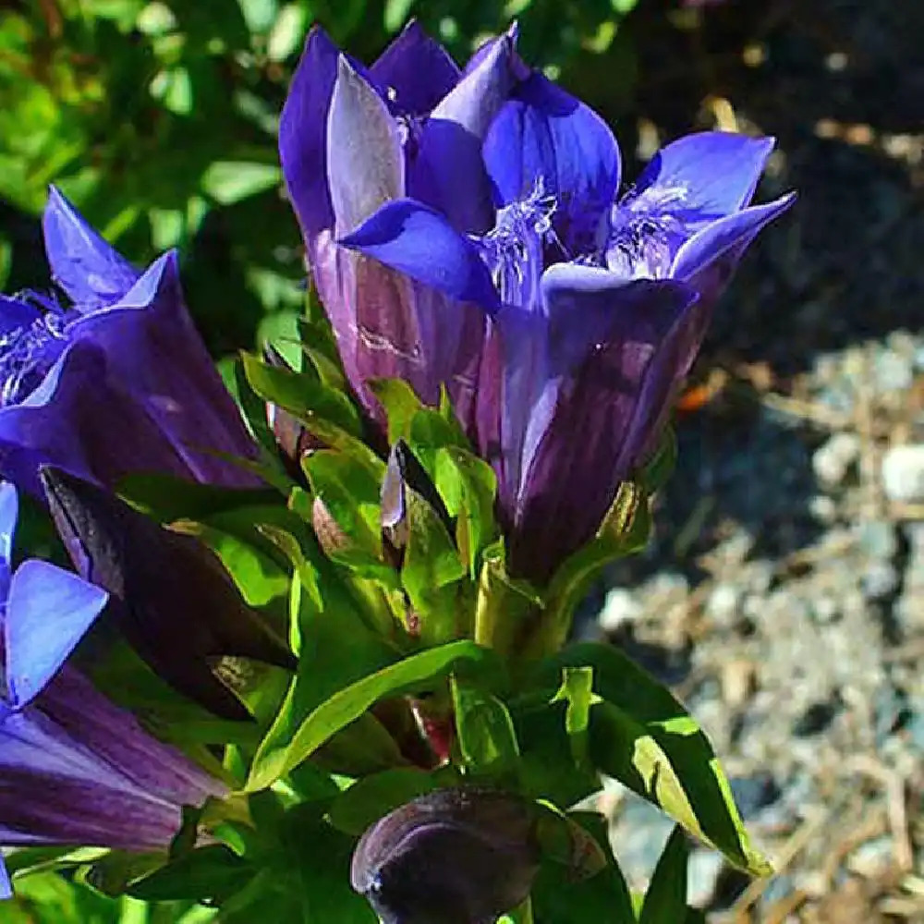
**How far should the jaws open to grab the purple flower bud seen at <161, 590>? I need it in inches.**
About 0.4 in

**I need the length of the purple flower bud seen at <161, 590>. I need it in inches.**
About 1.1 in

